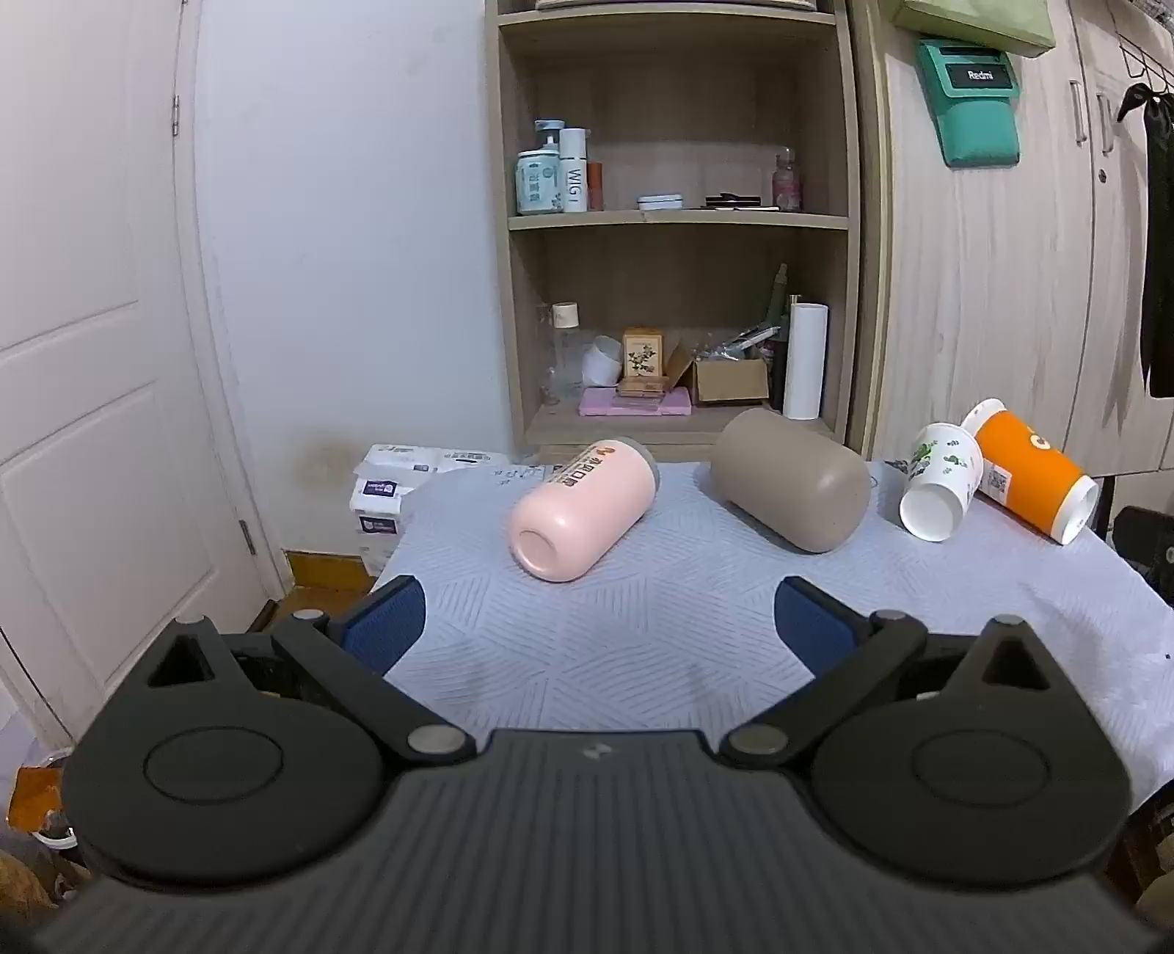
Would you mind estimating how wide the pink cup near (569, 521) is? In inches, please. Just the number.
2.3
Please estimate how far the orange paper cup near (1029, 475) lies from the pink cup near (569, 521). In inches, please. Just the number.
14.9
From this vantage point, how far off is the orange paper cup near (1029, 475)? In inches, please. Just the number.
13.8
